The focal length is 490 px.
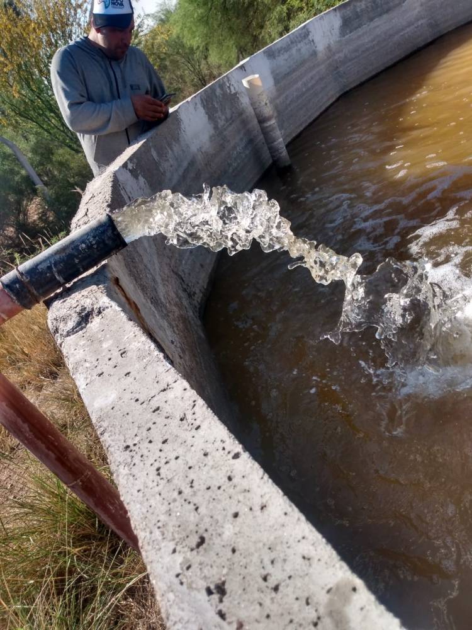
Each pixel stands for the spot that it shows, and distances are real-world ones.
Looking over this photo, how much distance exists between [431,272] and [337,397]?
142 centimetres

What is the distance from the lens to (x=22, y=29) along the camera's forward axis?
42.5 ft

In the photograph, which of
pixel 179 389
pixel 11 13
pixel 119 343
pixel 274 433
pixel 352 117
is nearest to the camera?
pixel 179 389

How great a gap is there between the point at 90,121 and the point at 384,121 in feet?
17.0

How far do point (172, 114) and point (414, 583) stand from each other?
4886 mm

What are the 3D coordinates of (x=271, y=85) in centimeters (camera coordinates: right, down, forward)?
(61, -396, 847)

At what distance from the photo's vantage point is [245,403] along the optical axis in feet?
10.9

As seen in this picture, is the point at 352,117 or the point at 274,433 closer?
the point at 274,433

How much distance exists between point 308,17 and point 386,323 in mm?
13195

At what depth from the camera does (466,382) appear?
9.07ft

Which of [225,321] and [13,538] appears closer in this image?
[13,538]

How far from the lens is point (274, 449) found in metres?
2.89

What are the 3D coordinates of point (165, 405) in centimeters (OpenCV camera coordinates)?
(-25, 32, 175)

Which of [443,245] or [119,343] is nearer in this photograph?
[119,343]

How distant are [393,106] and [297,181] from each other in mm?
2702

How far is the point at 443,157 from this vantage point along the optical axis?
217 inches

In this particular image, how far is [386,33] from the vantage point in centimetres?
1126

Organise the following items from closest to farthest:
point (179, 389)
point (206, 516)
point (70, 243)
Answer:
point (206, 516)
point (179, 389)
point (70, 243)

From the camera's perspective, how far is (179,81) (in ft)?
62.3

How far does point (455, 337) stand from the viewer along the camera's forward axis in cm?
306

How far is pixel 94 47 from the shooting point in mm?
3998

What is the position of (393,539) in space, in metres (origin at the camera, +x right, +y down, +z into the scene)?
(0.71, 1.02, 2.22)

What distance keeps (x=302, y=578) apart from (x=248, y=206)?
2.92 metres
